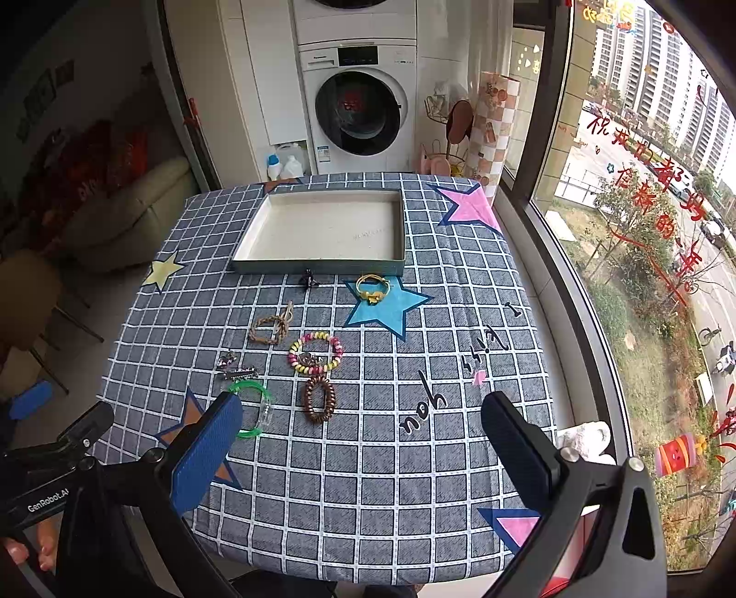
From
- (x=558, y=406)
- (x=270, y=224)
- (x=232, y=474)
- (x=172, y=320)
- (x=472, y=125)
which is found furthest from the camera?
(x=472, y=125)

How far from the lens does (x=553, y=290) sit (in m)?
0.97

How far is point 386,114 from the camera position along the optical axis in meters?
1.11

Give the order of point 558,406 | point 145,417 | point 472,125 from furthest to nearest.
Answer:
1. point 472,125
2. point 558,406
3. point 145,417

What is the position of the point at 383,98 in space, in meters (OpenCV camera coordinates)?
(0.110, -1.008, 1.038)

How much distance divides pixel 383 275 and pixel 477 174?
98.3 centimetres

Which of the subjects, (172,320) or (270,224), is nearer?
(172,320)

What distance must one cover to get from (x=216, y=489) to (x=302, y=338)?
24.2 cm

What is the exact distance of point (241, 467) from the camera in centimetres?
29.4

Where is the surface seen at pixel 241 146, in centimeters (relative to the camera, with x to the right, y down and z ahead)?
(-58.4, -82.0, 112.5)

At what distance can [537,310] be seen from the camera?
42.50 inches

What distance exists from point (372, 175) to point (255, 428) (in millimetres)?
588

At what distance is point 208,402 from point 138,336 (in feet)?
0.75

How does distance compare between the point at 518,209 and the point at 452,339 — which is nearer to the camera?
the point at 452,339

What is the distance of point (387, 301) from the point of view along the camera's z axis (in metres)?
0.42

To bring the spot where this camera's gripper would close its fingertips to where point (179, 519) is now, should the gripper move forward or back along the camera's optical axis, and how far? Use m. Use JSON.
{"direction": "back", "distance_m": 0.086}

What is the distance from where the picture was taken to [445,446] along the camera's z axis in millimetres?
301

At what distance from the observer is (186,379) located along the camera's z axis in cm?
36.2

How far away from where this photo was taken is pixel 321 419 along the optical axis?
0.32 meters

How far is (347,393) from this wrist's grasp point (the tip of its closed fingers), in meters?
0.23

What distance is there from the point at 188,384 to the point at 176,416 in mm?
53

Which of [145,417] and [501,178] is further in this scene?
[501,178]

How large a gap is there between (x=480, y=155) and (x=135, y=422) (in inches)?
55.28

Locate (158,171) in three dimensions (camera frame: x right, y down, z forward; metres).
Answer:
(-0.996, -0.702, 1.000)

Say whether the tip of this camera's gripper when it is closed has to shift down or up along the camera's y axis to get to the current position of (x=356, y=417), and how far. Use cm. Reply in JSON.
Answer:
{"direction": "down", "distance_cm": 8.9}

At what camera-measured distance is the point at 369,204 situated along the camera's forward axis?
0.56 metres

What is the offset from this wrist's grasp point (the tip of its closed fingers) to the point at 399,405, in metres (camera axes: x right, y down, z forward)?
(0.046, 0.075, 0.205)
